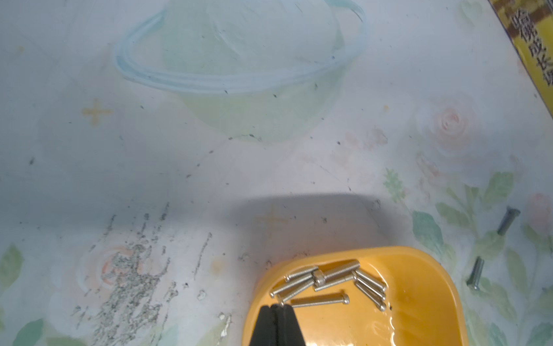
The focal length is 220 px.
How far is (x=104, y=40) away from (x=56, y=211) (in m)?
0.153

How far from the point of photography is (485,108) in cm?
28.5

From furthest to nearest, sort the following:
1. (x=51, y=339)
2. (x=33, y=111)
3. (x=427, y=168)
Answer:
(x=427, y=168)
(x=33, y=111)
(x=51, y=339)

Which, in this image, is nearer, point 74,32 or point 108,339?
point 108,339

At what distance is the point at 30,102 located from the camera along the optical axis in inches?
7.68

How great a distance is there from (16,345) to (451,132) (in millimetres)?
461

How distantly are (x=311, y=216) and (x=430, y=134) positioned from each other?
17.4cm

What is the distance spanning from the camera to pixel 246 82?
0.232 m

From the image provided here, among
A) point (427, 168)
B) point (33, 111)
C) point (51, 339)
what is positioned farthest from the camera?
point (427, 168)

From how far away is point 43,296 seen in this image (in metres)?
0.173

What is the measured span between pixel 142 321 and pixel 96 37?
24.7 centimetres

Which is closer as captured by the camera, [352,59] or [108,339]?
[108,339]

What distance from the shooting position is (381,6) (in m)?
0.281

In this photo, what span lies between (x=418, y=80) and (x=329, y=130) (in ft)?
0.443

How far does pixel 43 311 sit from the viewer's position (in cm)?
17.1

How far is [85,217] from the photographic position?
0.187 metres

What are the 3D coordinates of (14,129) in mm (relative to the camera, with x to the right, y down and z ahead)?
(-224, -35, 189)

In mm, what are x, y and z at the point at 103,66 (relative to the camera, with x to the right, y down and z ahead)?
(-163, -94, 211)

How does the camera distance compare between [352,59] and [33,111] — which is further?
[352,59]

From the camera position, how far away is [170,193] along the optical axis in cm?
20.2

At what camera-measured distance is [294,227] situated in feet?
0.708

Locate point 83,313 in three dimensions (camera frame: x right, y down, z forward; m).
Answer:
(-0.159, 0.108, 0.176)

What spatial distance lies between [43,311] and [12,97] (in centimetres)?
17.3
